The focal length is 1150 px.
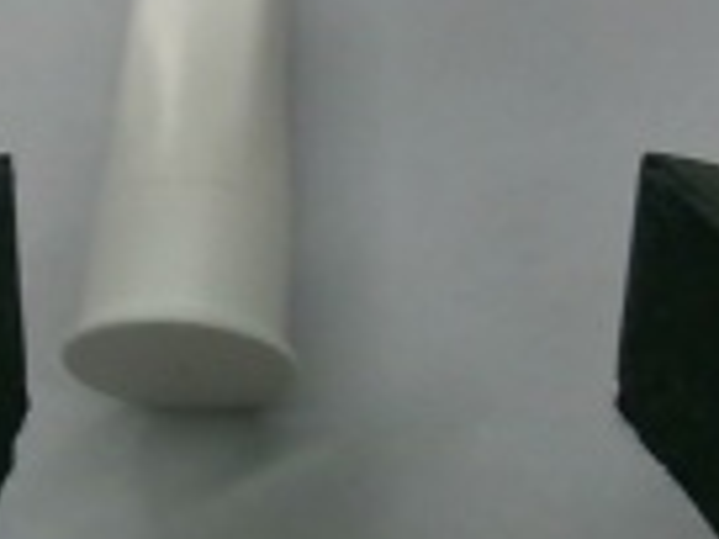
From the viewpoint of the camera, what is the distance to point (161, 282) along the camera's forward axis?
0.125 meters

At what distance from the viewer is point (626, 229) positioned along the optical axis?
0.150 meters

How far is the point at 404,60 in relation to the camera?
0.163m

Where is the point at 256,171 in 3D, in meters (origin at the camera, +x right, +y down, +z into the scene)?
(-0.012, -0.012, 0.135)

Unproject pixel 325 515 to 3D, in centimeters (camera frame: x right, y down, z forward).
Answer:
(-0.4, 2.8, 13.6)

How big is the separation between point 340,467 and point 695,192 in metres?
0.060

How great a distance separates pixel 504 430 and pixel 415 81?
1.99 inches

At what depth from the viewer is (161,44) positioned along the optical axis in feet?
0.462

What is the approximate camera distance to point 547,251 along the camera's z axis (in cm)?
14.9

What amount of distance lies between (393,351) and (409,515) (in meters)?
0.020

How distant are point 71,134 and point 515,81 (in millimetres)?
63

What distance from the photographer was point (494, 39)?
163 millimetres

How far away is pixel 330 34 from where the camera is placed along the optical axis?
165 millimetres

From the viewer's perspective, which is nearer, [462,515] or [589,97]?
[462,515]

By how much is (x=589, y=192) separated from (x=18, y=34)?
87 millimetres

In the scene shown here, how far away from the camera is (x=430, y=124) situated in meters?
0.158

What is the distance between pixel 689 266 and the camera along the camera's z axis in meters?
0.094

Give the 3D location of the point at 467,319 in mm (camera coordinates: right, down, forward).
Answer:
(13, 6, 146)
